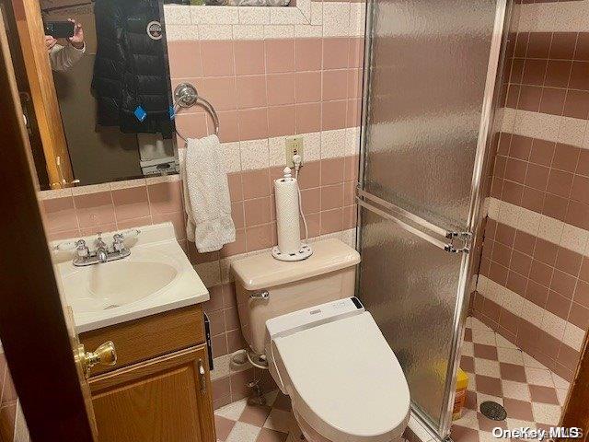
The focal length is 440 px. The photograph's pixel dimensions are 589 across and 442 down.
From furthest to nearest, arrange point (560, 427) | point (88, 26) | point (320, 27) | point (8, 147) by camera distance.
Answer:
point (320, 27), point (88, 26), point (560, 427), point (8, 147)

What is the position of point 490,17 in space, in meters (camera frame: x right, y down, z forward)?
(0.51, -0.53, 1.14)

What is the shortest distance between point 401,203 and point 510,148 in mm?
825

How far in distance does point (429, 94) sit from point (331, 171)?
519 mm

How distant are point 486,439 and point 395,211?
0.99m

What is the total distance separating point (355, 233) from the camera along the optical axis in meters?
1.98

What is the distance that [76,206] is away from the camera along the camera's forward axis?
1.42m

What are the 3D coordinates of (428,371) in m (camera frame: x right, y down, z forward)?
(0.51, 0.57, 1.67)

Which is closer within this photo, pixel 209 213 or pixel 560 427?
pixel 560 427

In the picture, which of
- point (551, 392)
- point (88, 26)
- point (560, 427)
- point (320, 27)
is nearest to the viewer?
point (560, 427)

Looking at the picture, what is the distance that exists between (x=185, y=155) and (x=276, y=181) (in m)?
0.35

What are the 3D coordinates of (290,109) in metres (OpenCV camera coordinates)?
(-0.02, -0.42, 1.65)

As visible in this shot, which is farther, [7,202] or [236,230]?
[236,230]

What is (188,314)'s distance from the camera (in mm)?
1265

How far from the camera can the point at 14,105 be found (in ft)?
1.08

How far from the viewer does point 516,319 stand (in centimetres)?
224

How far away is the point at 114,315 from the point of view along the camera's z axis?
1136 millimetres

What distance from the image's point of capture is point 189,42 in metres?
1.41

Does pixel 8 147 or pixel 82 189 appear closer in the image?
pixel 8 147

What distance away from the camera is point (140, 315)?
1.17m

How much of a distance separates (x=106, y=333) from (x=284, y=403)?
106 cm

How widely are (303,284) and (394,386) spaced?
479 mm

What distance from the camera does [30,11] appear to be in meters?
1.21
